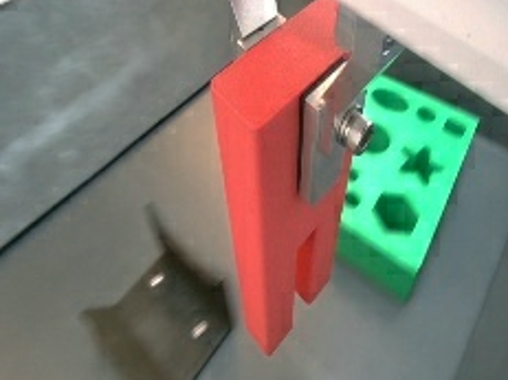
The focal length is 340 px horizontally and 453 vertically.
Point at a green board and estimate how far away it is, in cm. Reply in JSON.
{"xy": [396, 196], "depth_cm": 41.2}
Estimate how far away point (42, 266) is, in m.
0.44
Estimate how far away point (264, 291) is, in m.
0.17
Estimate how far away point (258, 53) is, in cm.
12.2
